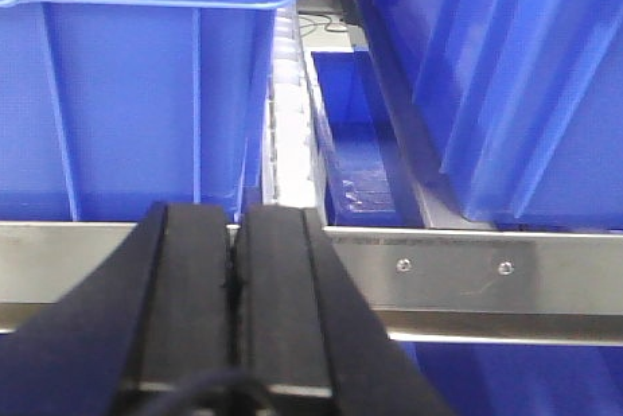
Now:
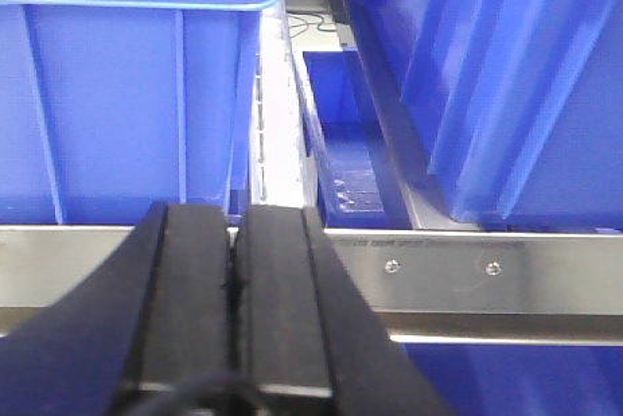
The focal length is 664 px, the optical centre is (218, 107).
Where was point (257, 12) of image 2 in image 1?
[272, 11]
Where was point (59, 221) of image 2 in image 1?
[74, 217]
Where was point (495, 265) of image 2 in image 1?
[507, 265]
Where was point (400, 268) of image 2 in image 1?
[411, 267]
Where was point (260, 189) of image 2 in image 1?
[271, 187]
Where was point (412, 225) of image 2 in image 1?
[424, 224]
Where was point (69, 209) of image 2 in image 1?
[84, 206]
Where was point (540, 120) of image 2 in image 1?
[554, 120]
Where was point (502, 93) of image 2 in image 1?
[516, 93]
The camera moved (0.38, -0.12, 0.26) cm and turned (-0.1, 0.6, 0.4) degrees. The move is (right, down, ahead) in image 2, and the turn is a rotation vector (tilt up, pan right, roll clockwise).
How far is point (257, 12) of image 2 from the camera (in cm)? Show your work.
Match in image 1: (272, 11)
Lens distortion: small
With the camera's turn undone = (272, 11) rotated by (0.1, -0.6, -0.4) degrees = (264, 10)
Disparity in x = 264 - 257 = 7 px, too small to triangulate
Estimated depth ≈ 28.8 cm
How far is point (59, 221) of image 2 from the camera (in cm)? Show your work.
Match in image 1: (74, 217)
Lens distortion: small
With the camera's turn undone = (74, 217) rotated by (0.1, -0.6, -0.4) degrees = (68, 217)
Disparity in x = 68 - 59 = 9 px, too small to triangulate
Estimated depth ≈ 35.3 cm
